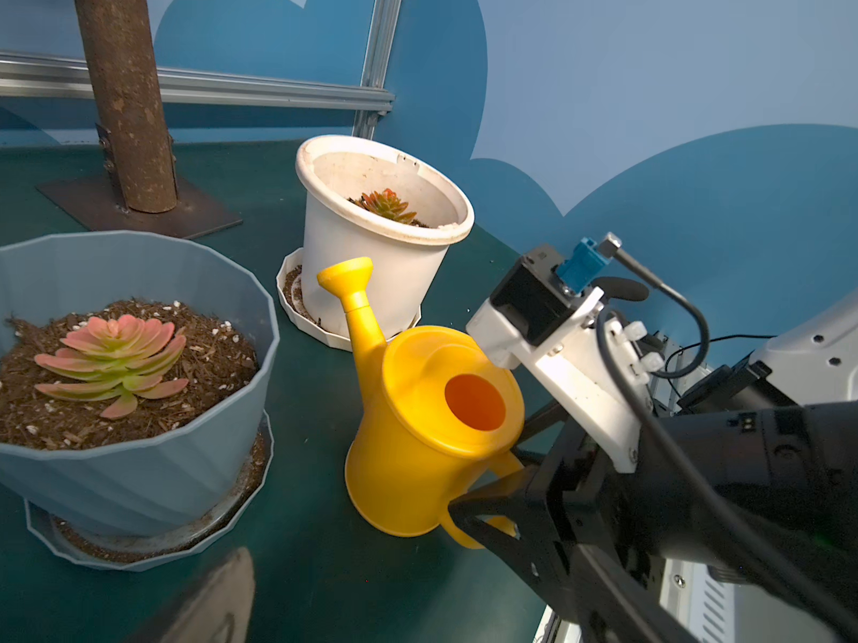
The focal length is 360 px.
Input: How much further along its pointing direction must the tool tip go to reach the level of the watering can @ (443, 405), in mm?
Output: 106 mm
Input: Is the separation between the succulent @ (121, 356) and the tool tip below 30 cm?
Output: yes
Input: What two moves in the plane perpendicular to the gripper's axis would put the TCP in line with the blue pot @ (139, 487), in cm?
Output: left 11.6 cm, then down 3.0 cm
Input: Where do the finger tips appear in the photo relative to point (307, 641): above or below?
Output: above
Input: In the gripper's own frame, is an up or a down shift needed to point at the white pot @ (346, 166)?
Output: up
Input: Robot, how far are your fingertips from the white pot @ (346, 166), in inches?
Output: 14.2 in
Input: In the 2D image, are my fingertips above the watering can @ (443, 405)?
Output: no
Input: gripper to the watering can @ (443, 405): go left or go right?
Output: right
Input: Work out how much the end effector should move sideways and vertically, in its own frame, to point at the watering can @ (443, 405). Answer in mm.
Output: right 17 mm, then down 31 mm
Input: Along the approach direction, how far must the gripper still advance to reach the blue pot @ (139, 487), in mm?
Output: 50 mm
